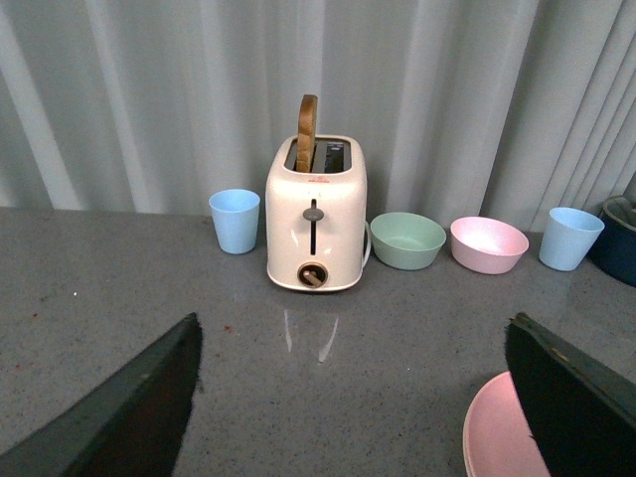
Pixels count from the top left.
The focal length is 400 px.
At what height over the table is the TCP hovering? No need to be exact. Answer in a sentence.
To bring its tips level with the table, the hand must descend 11 inches.

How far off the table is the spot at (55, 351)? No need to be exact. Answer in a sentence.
The spot at (55, 351) is 0 inches above the table.

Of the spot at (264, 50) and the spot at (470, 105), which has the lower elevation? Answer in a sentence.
Of the spot at (264, 50) and the spot at (470, 105), the spot at (470, 105) is lower.

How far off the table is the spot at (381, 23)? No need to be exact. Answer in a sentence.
The spot at (381, 23) is 13 inches above the table.

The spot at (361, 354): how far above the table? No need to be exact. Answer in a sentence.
Measured up from the table, the spot at (361, 354) is at 0 inches.

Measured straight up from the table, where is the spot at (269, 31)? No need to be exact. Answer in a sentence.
The spot at (269, 31) is 12 inches above the table.

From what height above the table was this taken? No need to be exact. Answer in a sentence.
The camera is 14 inches above the table.

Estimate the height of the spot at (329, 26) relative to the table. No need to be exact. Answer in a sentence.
Measured up from the table, the spot at (329, 26) is at 13 inches.

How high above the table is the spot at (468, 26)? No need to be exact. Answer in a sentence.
Measured up from the table, the spot at (468, 26) is at 13 inches.

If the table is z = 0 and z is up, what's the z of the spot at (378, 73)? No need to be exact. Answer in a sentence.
Measured up from the table, the spot at (378, 73) is at 10 inches.

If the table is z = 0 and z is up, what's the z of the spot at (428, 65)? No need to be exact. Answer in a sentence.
The spot at (428, 65) is 11 inches above the table.

